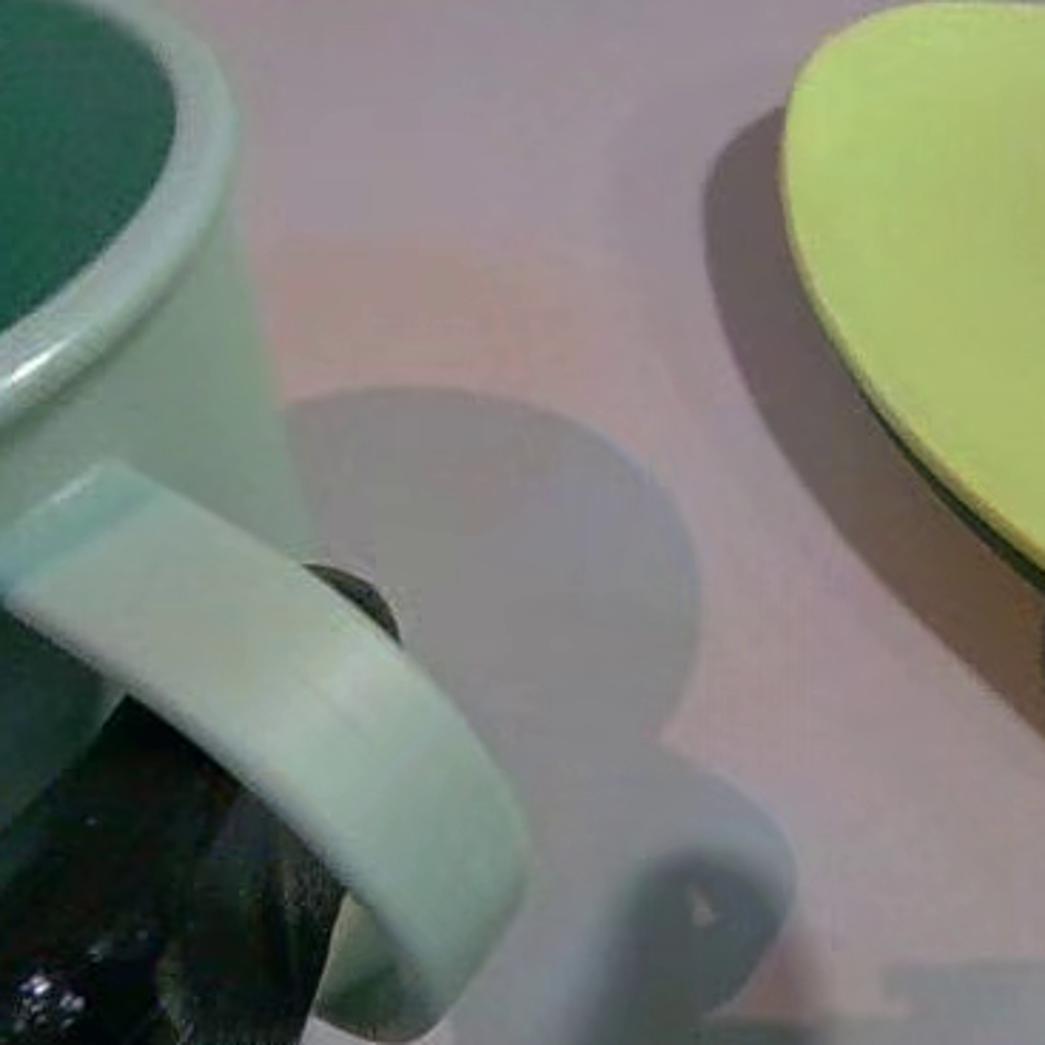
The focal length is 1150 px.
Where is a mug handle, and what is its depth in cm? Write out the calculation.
Position in the image: (146, 585)
Endpoints: (79, 479), (474, 969)
Apparent span = sqrt((474 - 79)**2 + (969 - 479)**2) = 629 px
Real span ~ 4.2 cm
Distance = focal length * real span / apparent span = 1150 * 4.2 / 629 = 7.7 cm
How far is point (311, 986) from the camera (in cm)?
8.0
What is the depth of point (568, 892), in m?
0.14
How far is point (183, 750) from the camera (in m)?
0.07
